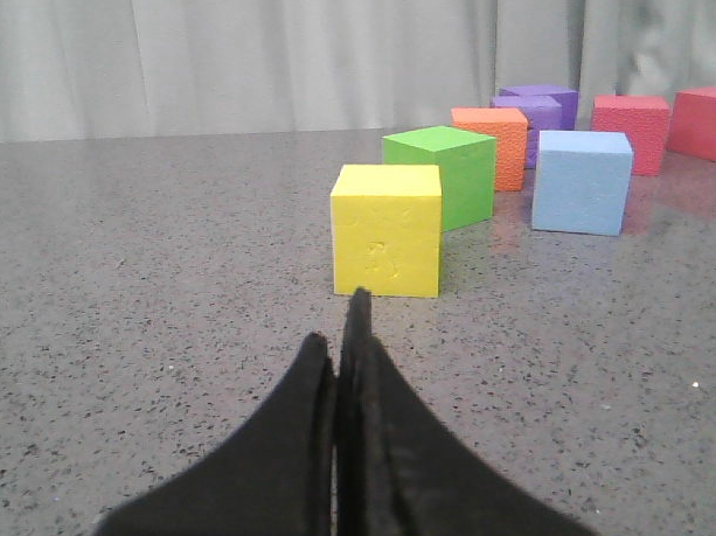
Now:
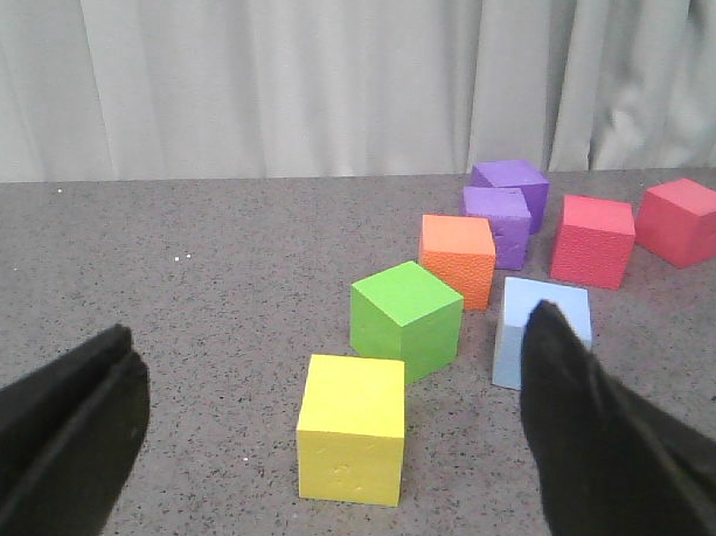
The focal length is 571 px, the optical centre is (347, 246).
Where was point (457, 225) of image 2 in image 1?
[486, 111]
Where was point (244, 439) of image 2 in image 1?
[277, 264]
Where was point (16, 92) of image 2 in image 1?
[64, 49]
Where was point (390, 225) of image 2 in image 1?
hidden
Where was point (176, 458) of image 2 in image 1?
[209, 275]
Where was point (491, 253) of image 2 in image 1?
[523, 122]
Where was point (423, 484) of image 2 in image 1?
[464, 285]
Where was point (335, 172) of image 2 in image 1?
[363, 125]
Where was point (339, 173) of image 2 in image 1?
[367, 126]
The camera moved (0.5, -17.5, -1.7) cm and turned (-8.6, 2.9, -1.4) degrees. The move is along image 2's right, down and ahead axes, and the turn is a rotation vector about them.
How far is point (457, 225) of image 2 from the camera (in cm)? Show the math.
Match in image 1: (486, 111)
Lens distortion: small
With the camera's turn undone = (486, 111) rotated by (8.6, -2.9, 1.4) degrees = (466, 22)
Parallax in y = 22 - 225 = -203 px
Pixels from centre = 22 - 246 = -224 px
Depth = (focal length × move down - pixels from centre × move ahead) / parallax = (571 × (-17.5) - (-224) × (-1.7)) / (-203) = (-9992.5 - 380.8) / (-203) = -10373.3 / (-203) = 51.1 cm
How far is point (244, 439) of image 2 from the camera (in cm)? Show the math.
Match in image 1: (277, 264)
Lens distortion: small
With the camera's turn undone = (277, 264) rotated by (8.6, -2.9, 1.4) degrees = (247, 176)
Parallax in y = 176 - 439 = -263 px
Pixels from centre = 176 - 246 = -70 px
Depth = (focal length × move down - pixels from centre × move ahead) / parallax = (571 × (-17.5) - (-70) × (-1.7)) / (-263) = (-9992.5 - 119) / (-263) = -10111.5 / (-263) = 38.4 cm
